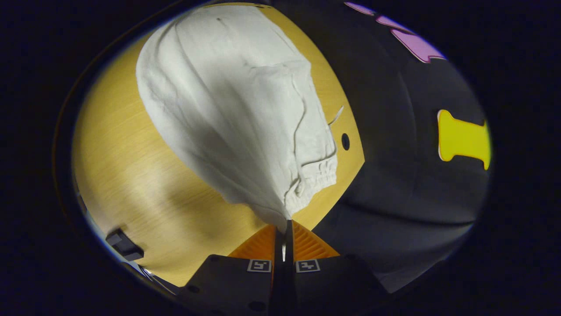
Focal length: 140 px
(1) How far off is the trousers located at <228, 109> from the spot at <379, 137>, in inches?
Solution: about 20 inches
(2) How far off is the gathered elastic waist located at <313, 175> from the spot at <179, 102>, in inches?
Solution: about 10 inches
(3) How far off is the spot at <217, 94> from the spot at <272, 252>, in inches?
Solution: about 8 inches
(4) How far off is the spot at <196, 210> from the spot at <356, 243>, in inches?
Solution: about 21 inches
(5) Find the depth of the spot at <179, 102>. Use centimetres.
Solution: about 11 centimetres
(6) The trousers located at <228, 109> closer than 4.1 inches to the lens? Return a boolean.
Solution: false
